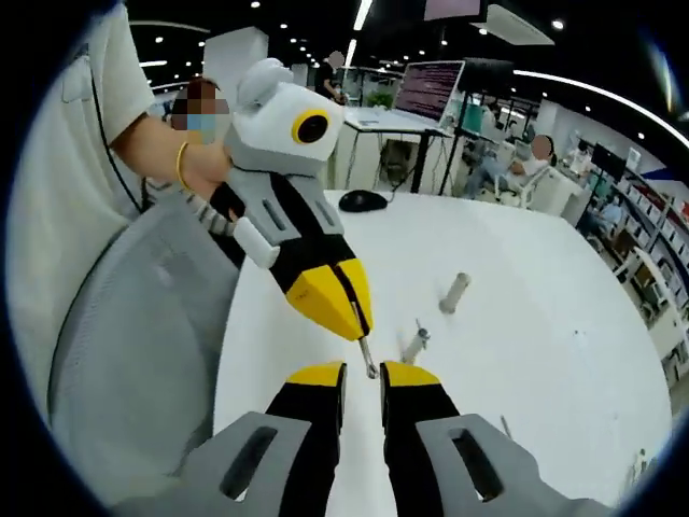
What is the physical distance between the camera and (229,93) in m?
0.107

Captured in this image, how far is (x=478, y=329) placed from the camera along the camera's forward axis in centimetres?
28.2

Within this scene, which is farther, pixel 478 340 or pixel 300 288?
pixel 478 340

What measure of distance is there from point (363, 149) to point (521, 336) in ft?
6.255

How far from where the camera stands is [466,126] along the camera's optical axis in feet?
4.638

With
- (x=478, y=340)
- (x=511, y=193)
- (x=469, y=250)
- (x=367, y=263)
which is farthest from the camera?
(x=511, y=193)

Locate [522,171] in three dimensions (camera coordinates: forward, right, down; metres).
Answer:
(1.625, 1.588, -0.862)

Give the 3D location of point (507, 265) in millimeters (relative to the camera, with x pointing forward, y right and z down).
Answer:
(397, 312, 7)

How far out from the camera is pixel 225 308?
28.5 centimetres

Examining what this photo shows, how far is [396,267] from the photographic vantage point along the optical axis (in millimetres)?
363

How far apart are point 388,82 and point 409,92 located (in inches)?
181.04

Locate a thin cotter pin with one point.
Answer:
(365,347)

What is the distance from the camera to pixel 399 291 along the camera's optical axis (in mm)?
326

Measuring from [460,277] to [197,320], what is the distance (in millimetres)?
342

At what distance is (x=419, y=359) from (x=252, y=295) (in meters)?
0.235

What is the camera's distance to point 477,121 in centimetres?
133.9

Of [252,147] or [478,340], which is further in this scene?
[478,340]

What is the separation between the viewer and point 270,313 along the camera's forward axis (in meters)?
0.275
